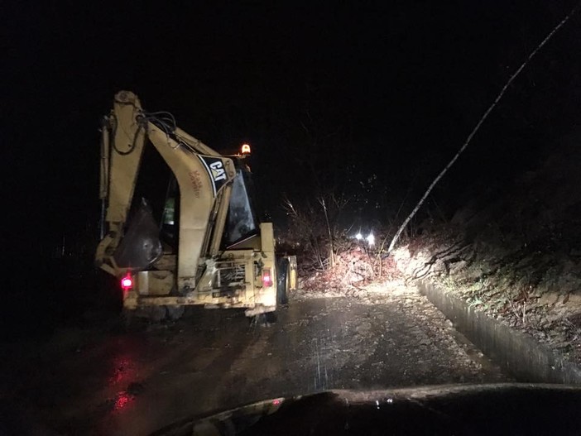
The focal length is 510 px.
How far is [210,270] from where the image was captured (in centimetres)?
870

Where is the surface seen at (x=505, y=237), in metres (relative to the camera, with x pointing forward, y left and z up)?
(10.73, -4.48, -0.40)

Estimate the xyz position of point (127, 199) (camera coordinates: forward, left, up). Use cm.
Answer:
(823, 260, 29)

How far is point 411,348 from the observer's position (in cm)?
777

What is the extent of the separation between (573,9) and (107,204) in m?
10.8

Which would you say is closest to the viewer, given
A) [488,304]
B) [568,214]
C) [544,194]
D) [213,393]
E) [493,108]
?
[213,393]

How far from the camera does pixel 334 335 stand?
8656 millimetres

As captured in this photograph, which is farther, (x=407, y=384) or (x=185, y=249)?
(x=185, y=249)

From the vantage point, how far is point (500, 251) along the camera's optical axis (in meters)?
10.3

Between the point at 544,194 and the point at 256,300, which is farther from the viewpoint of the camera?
the point at 544,194

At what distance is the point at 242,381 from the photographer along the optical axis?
6570mm

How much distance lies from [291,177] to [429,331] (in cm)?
1550

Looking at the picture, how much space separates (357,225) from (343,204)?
1895mm

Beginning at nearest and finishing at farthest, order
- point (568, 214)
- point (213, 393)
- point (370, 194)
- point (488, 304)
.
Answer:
point (213, 393)
point (488, 304)
point (568, 214)
point (370, 194)

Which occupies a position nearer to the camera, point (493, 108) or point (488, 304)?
point (488, 304)

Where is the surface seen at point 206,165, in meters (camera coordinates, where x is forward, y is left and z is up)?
(8.37, 1.37, 0.86)

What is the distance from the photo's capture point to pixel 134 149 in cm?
806

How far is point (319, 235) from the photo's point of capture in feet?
53.1

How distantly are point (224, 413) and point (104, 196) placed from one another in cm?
562

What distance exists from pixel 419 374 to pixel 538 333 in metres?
1.55

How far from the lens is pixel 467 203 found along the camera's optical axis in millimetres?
15906

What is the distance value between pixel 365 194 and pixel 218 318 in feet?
36.4

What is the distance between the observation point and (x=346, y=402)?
3277mm
